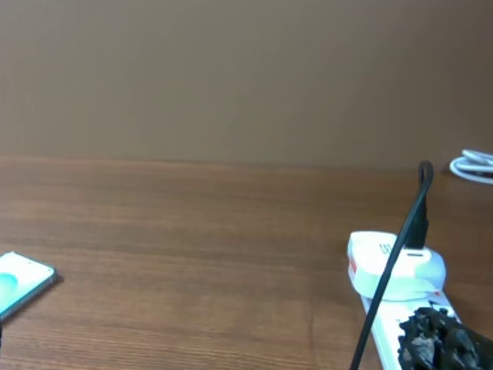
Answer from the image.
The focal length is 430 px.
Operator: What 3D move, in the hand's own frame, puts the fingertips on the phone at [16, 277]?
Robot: 17.0 cm left, 17.1 cm down, 23.0 cm forward
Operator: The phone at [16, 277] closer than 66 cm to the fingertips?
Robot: yes
